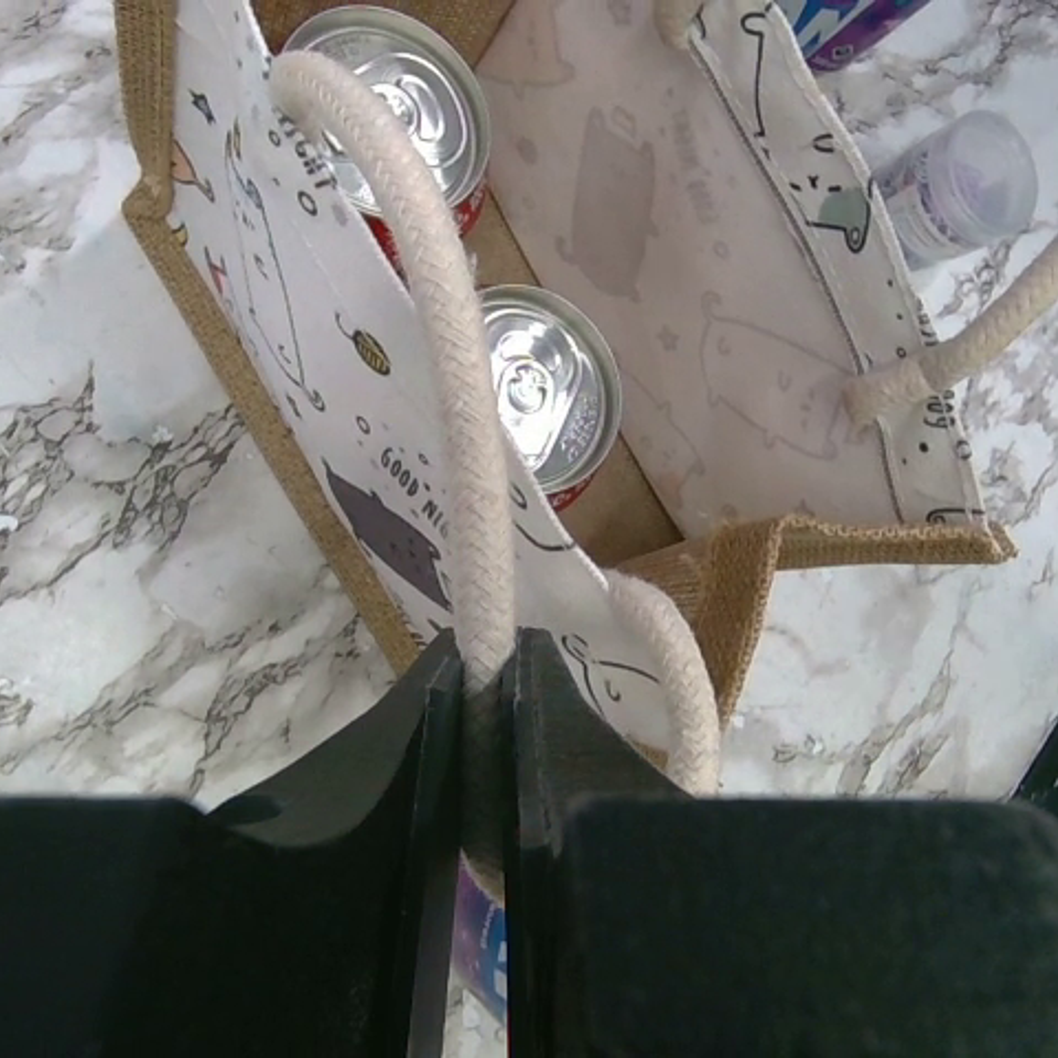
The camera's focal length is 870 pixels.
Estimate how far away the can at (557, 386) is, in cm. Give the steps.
Physical size ~ 5.4 cm
Edges: (541, 290), (577, 496)
Apparent size = sqrt((577 - 541)**2 + (496 - 290)**2) = 209 px
Distance = focal length * physical size / apparent size = 870 * 5.4 / 209 = 22.5 cm
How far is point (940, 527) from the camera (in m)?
0.217
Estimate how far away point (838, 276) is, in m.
0.241
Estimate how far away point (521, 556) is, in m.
0.190
